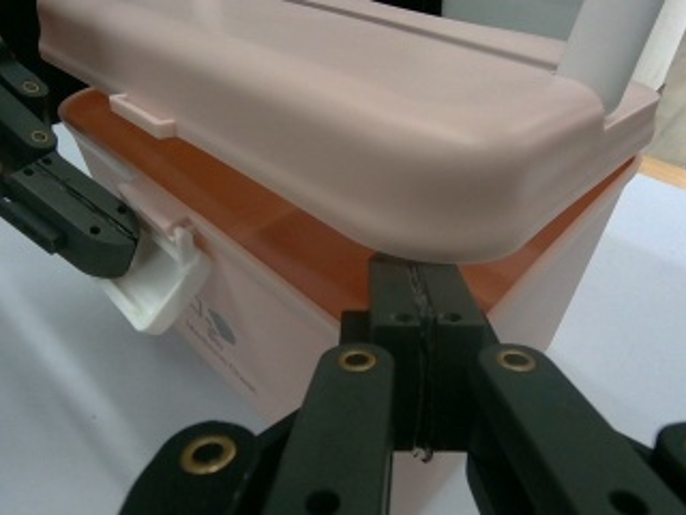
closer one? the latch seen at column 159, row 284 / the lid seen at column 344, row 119 lid
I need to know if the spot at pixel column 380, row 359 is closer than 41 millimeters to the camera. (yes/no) no
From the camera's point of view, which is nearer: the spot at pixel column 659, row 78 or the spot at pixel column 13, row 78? spot at pixel column 13, row 78
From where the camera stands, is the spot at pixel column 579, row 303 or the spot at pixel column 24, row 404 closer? spot at pixel column 24, row 404
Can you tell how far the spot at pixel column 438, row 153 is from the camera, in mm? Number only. 72
